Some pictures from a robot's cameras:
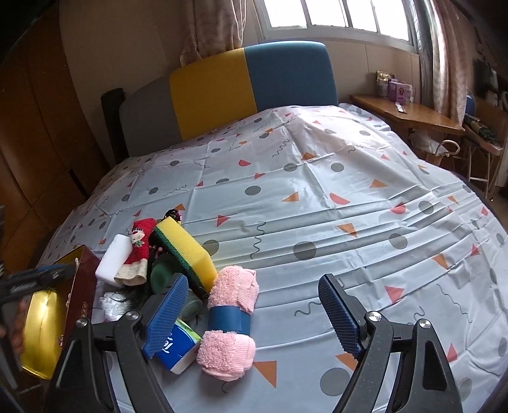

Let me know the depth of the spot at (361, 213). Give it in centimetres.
roughly 27 cm
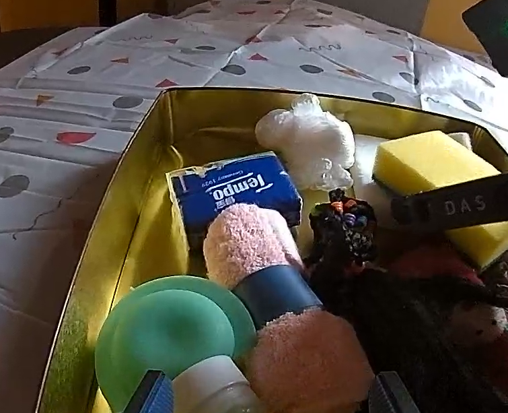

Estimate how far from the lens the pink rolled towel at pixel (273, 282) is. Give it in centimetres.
roughly 19 cm
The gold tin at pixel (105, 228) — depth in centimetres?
roughly 20 cm
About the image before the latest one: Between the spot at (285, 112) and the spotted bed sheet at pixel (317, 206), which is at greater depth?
the spot at (285, 112)
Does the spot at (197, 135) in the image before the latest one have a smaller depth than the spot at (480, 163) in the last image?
no
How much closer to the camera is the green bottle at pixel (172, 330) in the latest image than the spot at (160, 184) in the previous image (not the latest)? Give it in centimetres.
33 cm
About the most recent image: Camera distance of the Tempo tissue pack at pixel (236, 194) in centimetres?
roughly 24 cm
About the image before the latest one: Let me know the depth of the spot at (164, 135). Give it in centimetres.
roughly 83 cm
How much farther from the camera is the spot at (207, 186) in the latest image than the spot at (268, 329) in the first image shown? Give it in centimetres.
6 cm
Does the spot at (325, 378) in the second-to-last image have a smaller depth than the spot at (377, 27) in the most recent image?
yes
